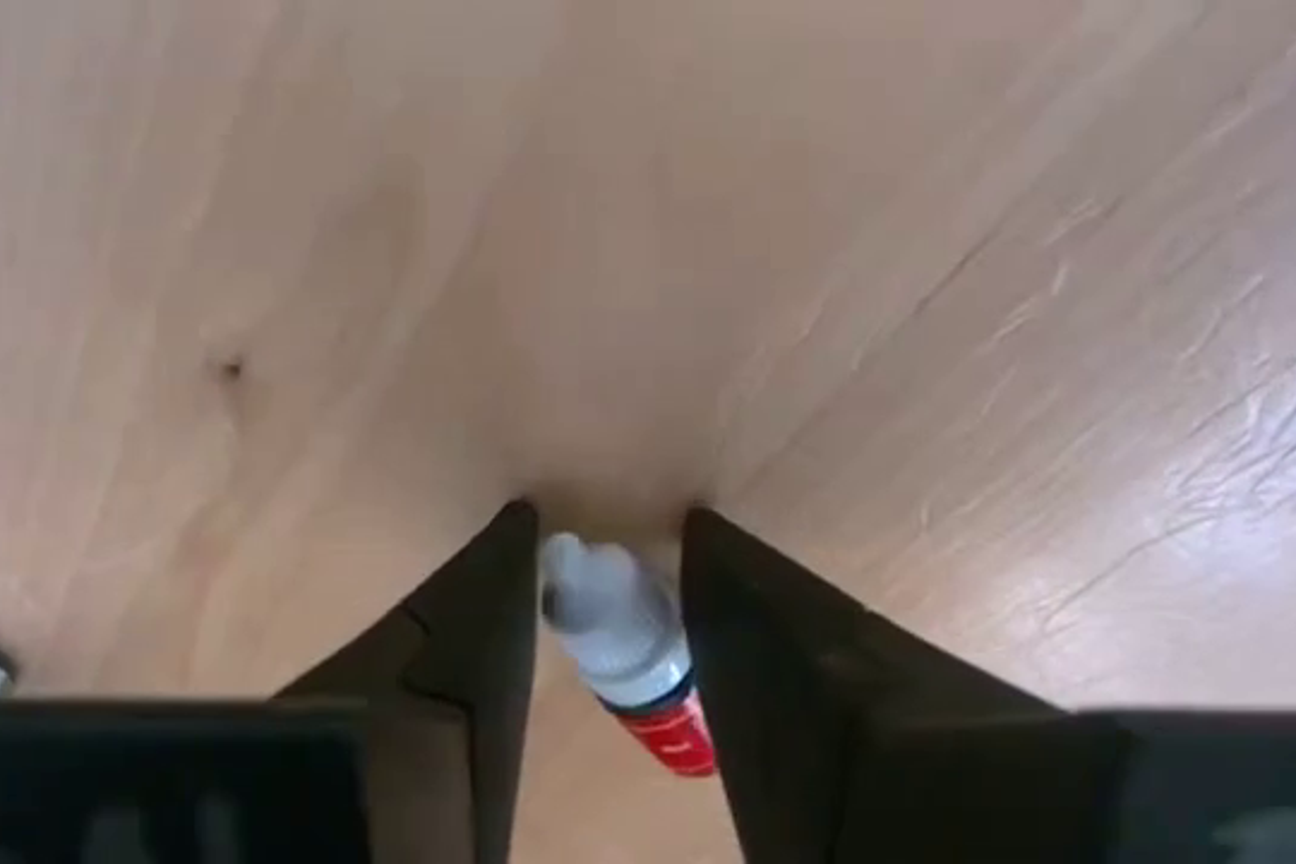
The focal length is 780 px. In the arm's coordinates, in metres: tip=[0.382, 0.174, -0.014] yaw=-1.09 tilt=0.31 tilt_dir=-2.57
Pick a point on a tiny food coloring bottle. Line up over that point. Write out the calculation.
Tiny food coloring bottle: pixel (618, 646)
Spot straight below the gripper: (617, 567)
Error right in the image ≈ -0.001 m
Error up in the image ≈ 0.000 m
Image right, in the arm's axes = (cos(yaw), sin(yaw)) = (cos(-1.09), sin(-1.09)) = (0.462, -0.887)
Image up, in the arm's axes = (-sin(yaw), cos(yaw)) = (0.887, 0.462)
Move = error right * image right + error up * image up = -0.001 * (0.462, -0.887) + 0.000 * (0.887, 0.462) = (0.000, 0.001) m
New position = tip + move = (0.382, 0.174) + (0.000, 0.001) = (0.382, 0.175) m
Distance to move = sqrt(0.000^2 + 0.001^2) = 0.001 m
Already lined up (within 0.02 m)? 0.001 < 0.02, so yes
